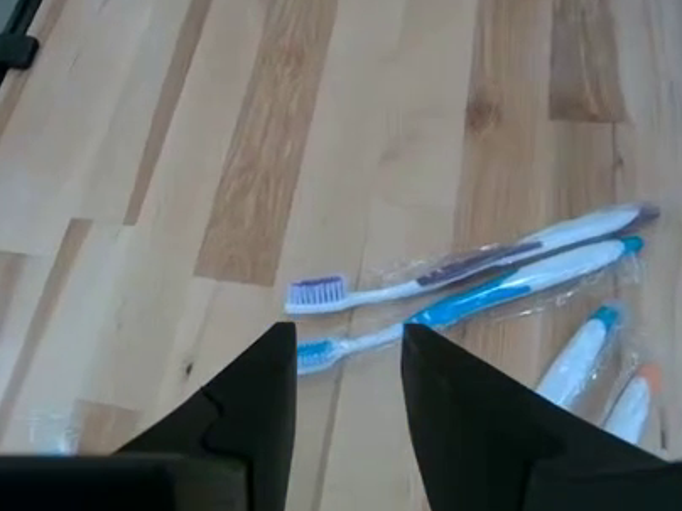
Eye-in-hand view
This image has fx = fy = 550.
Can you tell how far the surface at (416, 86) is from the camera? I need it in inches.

The surface at (416, 86) sits about 12.8 in away.

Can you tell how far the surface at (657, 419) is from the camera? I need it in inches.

The surface at (657, 419) sits about 9.5 in away.

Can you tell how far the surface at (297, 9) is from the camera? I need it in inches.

The surface at (297, 9) sits about 14.3 in away.

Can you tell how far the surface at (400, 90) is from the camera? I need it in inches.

The surface at (400, 90) sits about 12.8 in away.

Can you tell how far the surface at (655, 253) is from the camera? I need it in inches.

The surface at (655, 253) sits about 10.7 in away.

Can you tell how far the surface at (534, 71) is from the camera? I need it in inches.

The surface at (534, 71) sits about 12.6 in away.

